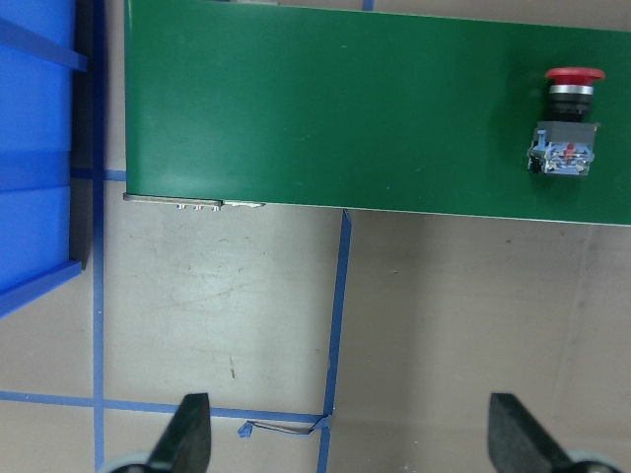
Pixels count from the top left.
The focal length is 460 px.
**Depth reading at the spot at pixel (9, 428)? Answer in cm. Spell it out.**
Fifty centimetres

**What depth does the camera see the spot at pixel (321, 430) at? Answer in cm. Spell it out.**
Fifty centimetres

**Distance of the spot at pixel (23, 158) from the lens? Answer in cm. Spell it out.**
Thirty-six centimetres

